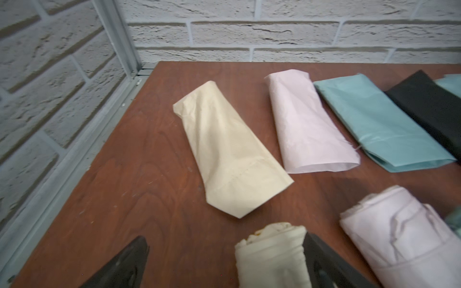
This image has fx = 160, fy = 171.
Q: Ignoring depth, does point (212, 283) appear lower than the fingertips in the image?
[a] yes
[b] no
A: a
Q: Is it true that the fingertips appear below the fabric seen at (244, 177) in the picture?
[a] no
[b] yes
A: b
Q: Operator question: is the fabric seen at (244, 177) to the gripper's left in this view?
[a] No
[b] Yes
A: a
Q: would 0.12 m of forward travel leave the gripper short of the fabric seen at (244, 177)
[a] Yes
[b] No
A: b
